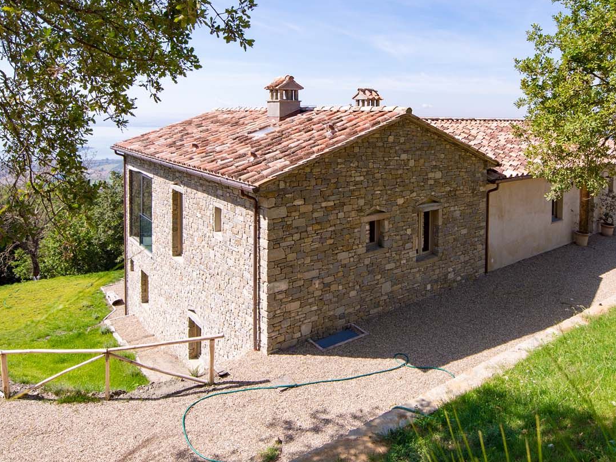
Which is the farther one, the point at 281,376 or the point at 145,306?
the point at 145,306

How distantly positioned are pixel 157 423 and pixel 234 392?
1.32m

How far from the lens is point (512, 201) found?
14672 millimetres

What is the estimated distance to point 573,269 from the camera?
14131 millimetres

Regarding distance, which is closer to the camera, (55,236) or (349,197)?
(55,236)

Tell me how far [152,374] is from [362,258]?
225 inches

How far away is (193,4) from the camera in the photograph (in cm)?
486

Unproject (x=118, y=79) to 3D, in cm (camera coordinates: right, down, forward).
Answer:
(-217, -176, 586)

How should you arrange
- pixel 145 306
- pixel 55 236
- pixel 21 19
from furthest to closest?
pixel 145 306 > pixel 55 236 > pixel 21 19

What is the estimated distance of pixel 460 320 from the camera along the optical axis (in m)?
11.0

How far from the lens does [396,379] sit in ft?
28.4

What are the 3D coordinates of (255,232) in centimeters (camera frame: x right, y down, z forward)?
(-95, 0, 953)

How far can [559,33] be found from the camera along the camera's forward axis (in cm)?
927

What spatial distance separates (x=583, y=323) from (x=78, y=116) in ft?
31.0

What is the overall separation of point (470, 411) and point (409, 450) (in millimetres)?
1116

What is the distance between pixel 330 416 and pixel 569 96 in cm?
706

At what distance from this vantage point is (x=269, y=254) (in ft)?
30.6

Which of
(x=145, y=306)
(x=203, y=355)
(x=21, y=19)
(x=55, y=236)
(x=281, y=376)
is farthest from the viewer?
(x=145, y=306)

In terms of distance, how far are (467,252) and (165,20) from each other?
10.1 meters

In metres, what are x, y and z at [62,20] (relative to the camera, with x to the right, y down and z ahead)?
(-2.59, -2.25, 5.38)

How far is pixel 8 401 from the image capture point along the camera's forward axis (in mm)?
8516

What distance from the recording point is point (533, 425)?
5.28 meters
